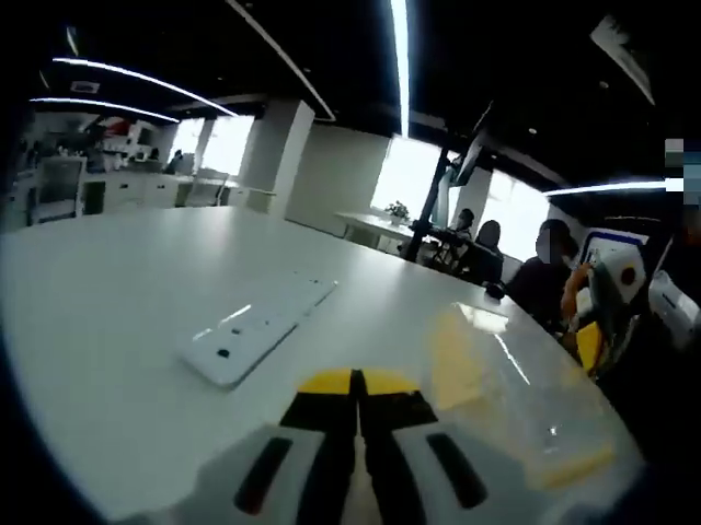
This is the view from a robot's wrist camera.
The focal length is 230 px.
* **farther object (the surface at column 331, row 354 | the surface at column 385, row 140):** surface at column 385, row 140
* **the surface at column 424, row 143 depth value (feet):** 14.4
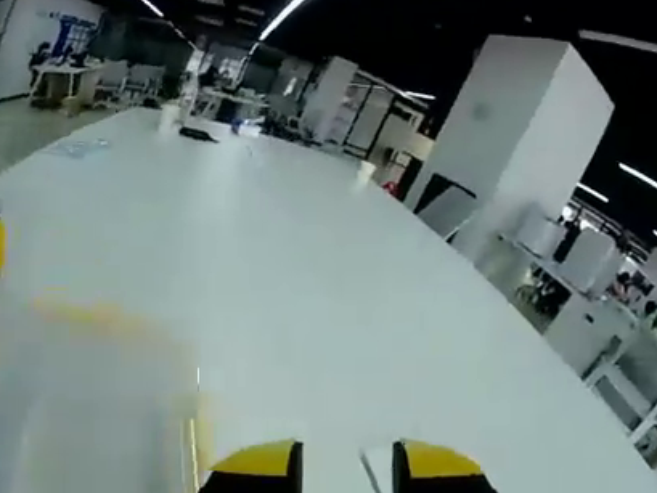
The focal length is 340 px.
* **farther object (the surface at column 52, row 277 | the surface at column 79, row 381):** surface at column 52, row 277
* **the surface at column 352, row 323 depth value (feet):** 1.1
